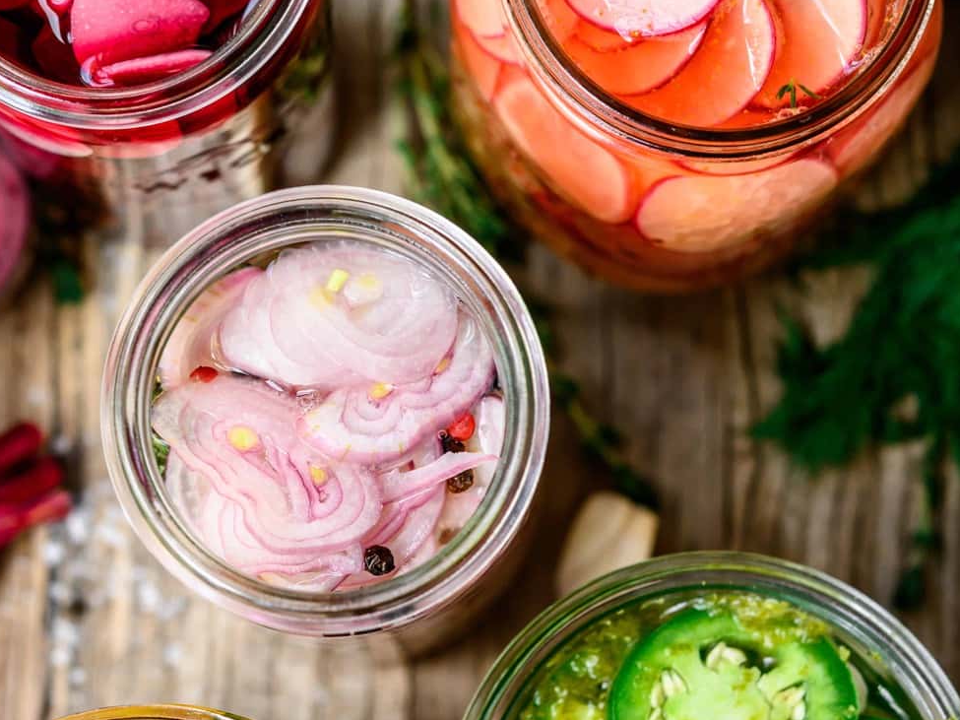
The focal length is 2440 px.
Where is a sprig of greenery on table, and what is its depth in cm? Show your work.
Pixel: (487, 225)
Endpoints: (399, 27), (644, 505)
Apparent size = sqrt((644 - 399)**2 + (505 - 27)**2) = 537 px
Physical size ~ 11.7 cm
Distance = focal length * physical size / apparent size = 2440 * 11.7 / 537 = 53.2 cm
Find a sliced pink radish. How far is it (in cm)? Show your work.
Pixel: (733, 206)
Endpoints: (637, 227), (837, 182)
Apparent size = sqrt((837 - 637)**2 + (227 - 182)**2) = 205 px
Physical size ~ 3.8 cm
Distance = focal length * physical size / apparent size = 2440 * 3.8 / 205 = 45.2 cm
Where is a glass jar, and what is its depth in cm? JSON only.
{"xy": [611, 133], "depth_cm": 43.1}
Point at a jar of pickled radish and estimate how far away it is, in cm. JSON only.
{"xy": [697, 5], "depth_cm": 42.7}
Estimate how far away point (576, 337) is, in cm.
53.3
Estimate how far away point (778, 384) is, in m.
0.531
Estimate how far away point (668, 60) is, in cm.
43.2
